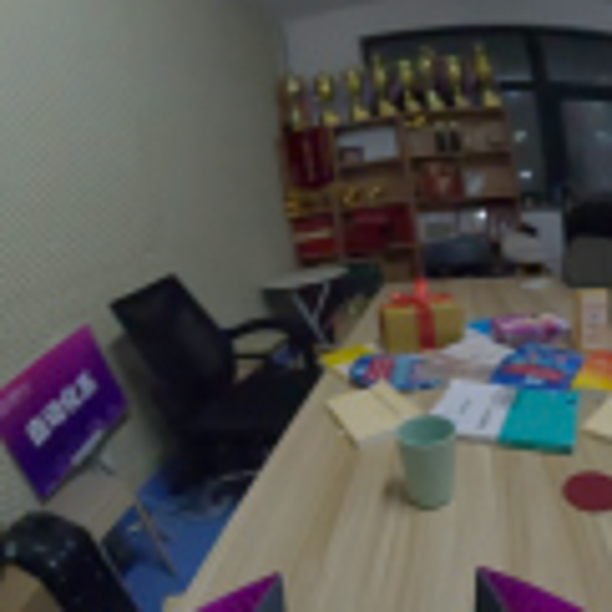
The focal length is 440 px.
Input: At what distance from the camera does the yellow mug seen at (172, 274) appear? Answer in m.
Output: Not visible
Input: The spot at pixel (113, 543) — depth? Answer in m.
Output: Roughly 1.59 metres
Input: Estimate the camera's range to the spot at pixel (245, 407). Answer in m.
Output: Roughly 1.74 metres
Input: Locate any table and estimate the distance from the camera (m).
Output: (442, 553), 0.45 metres
